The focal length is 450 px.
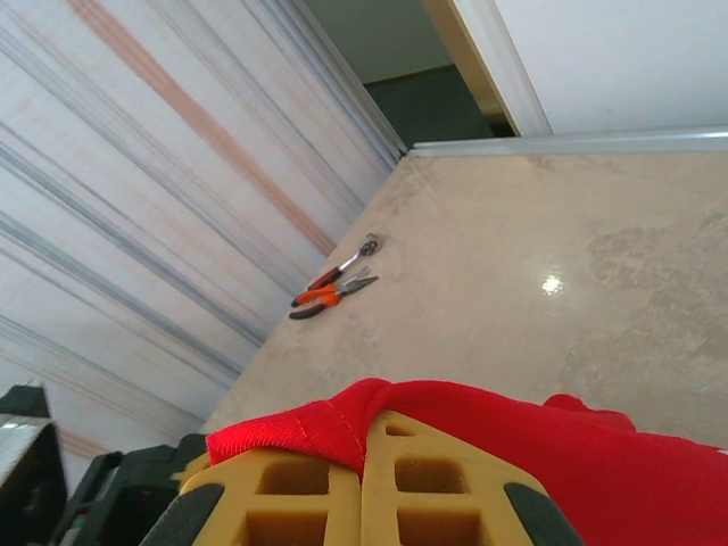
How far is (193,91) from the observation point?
70.9cm

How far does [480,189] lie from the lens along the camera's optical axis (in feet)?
2.27

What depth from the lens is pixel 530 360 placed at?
0.47m

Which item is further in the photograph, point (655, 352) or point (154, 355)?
point (154, 355)

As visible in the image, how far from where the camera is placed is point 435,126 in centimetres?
251.4

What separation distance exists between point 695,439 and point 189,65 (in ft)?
2.56

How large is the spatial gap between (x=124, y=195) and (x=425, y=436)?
0.72 meters

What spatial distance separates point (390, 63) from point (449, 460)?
11.282 ft

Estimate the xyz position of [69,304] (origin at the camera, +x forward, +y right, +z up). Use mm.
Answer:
(666, -437, -51)

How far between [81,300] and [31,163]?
0.675 feet

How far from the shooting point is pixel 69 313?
66.8 centimetres

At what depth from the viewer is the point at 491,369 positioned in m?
0.49

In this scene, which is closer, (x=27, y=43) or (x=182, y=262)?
(x=27, y=43)

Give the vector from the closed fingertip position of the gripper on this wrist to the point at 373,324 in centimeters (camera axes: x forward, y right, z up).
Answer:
(55.4, 1.7, -4.5)

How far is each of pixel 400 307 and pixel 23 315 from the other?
53.9 cm

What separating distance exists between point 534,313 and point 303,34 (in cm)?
60.8

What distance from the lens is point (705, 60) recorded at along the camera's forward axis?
51.3cm

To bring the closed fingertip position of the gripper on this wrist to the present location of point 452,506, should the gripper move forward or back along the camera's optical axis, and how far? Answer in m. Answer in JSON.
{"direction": "back", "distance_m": 0.035}

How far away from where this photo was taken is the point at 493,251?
59.4 cm

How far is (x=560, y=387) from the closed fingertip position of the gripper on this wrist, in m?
0.40

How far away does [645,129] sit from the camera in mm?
576

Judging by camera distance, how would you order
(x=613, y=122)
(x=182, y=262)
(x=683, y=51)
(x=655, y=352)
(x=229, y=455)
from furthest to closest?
1. (x=182, y=262)
2. (x=613, y=122)
3. (x=683, y=51)
4. (x=655, y=352)
5. (x=229, y=455)

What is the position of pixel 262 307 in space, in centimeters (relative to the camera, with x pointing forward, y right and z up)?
(84.9, -18.8, -7.1)

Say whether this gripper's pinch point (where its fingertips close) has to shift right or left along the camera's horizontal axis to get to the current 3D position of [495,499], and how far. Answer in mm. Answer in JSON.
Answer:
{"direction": "right", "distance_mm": 17}

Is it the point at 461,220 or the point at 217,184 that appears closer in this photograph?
the point at 461,220

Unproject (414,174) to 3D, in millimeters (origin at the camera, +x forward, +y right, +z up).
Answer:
(833, 99, 178)

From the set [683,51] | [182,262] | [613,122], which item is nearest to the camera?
[683,51]
